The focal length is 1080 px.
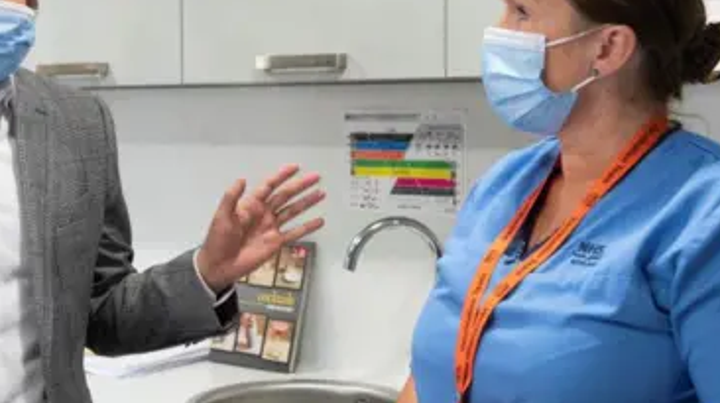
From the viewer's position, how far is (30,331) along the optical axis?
1479 mm

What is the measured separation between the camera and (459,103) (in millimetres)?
2479

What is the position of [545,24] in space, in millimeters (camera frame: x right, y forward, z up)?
(218, 1300, 209)

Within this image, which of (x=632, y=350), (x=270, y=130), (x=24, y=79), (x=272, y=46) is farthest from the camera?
(x=270, y=130)

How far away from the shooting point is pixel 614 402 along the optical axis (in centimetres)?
116

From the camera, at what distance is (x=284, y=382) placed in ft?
8.26

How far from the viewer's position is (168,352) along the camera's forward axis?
106 inches

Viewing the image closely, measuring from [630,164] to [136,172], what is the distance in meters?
1.90

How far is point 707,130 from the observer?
2.24 meters

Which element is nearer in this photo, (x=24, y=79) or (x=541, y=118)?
(x=541, y=118)

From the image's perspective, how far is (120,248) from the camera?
1.71 meters

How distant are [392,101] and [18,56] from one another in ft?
3.87

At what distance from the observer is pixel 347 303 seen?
2654 mm

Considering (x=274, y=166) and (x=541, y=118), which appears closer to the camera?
(x=541, y=118)

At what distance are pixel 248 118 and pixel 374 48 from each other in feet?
2.16

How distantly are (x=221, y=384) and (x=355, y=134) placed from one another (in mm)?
668

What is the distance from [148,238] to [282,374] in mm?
591

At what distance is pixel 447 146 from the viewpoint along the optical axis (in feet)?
8.22

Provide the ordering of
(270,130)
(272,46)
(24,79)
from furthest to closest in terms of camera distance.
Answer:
(270,130) > (272,46) > (24,79)

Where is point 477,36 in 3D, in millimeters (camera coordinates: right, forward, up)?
(218, 2054, 310)

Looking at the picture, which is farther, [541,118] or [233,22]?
[233,22]

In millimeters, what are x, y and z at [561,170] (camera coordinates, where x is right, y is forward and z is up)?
(253, 1397, 40)

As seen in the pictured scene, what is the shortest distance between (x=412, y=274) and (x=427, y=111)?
385 mm
